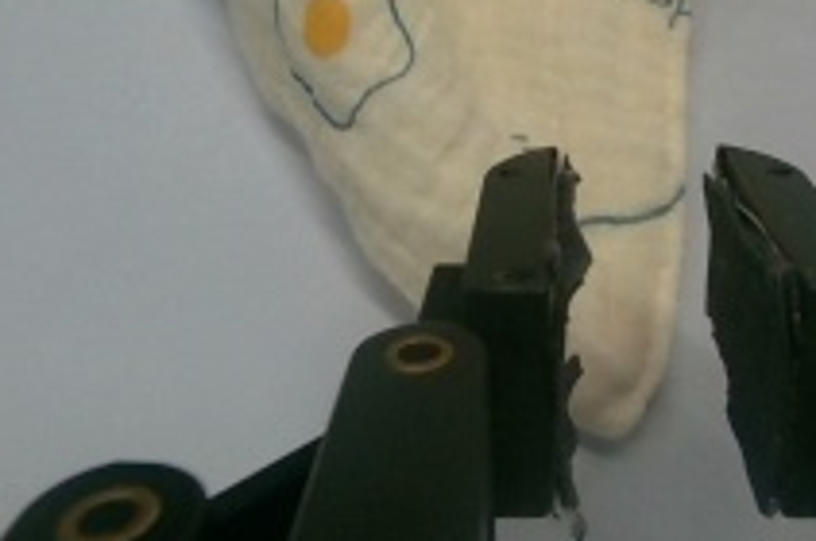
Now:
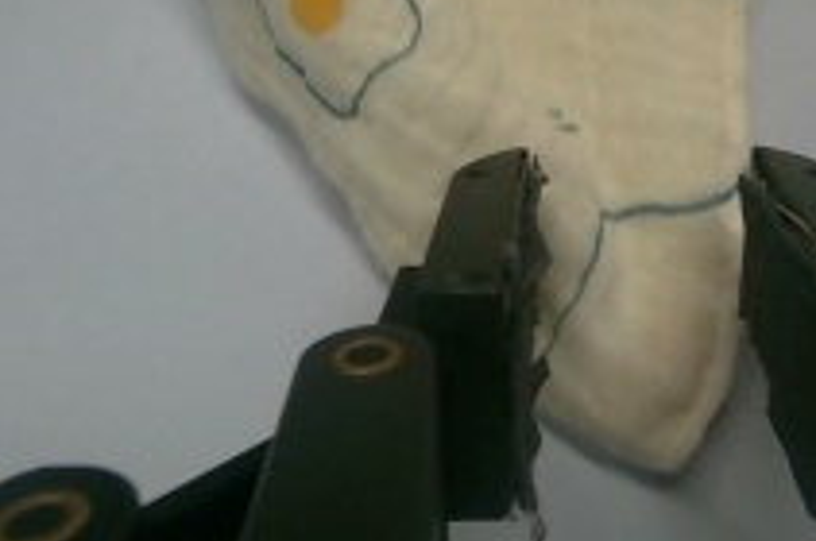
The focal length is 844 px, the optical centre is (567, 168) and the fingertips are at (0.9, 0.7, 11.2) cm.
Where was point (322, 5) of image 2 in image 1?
[331, 34]
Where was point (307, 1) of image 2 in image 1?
[318, 30]
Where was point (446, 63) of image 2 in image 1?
[433, 87]
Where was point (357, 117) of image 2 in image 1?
[353, 128]
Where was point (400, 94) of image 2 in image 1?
[392, 108]
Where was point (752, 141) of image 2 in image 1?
[699, 153]
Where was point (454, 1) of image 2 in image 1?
[439, 39]
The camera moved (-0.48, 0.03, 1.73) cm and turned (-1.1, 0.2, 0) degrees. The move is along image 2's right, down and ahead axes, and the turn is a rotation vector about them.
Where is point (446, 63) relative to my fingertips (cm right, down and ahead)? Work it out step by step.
Same point in image 1: (433, 87)
Lens distortion: small
With the camera's turn undone = (433, 87) rotated by (1.1, -0.2, 0) degrees = (430, 71)
Disparity in x = 430 − 446 = -16 px
Pixels from centre = 430 − 567 = -137 px
Depth = (focal length × move right − pixels from centre × move ahead) / disparity = (844 × (-0.48) − (-137) × 1.73) / (-16) = (-405.12 − (-237.01)) / (-16) = -168.11 / (-16) = 10.5 cm
Right of the camera = (x − centre x) × depth / focal length = (446 − 567) × 10.5 / 844 = -1.5 cm
Down from the camera = (y − centre y) × depth / focal length = (63 − 168) × 10.5 / 844 = -1.3 cm
Offset = (right, down, depth) − fingertips = (-1.5, -1.3, 10.5) − (0.9, 0.7, 11.2) = (-2.4, -2.0, -0.7) cm
Is that point where the fingertips would close? no
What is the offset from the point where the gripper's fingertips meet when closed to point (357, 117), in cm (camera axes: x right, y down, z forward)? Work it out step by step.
Same point in image 1: (353, 128)
Lens distortion: small, but the point shifts too little to triangulate reliably
Estimated depth ≈ 11.0 cm
Right of the camera = (x − centre x) × depth / focal length = (357 − 567) × 11.0 / 844 = -2.7 cm
Down from the camera = (y − centre y) × depth / focal length = (117 − 168) × 11.0 / 844 = -0.7 cm
Offset = (right, down, depth) − fingertips = (-2.7, -0.7, 11.0) − (0.9, 0.7, 11.2) = (-3.6, -1.4, -0.2) cm
Is that point where the fingertips would close? maybe
